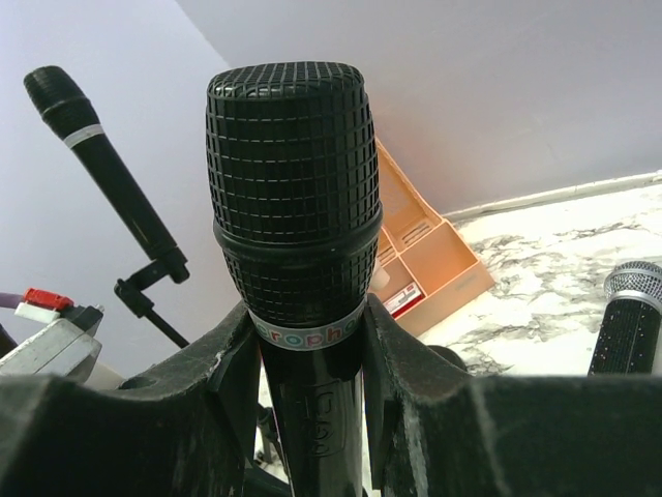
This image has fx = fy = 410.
Could you check which is nearer to the camera, pixel 210,353 or pixel 642,184?
A. pixel 642,184 B. pixel 210,353
B
Could you check which is nearer to the camera, pixel 612,398 or pixel 617,95?
A. pixel 617,95 B. pixel 612,398
B
Could you check which is nearer to the camera, pixel 387,163 or pixel 535,30?
A. pixel 387,163 B. pixel 535,30
B
Estimate the distance that separates pixel 387,163 and pixel 617,95.
A. 58.3 centimeters B. 25.8 centimeters C. 38.8 centimeters
C
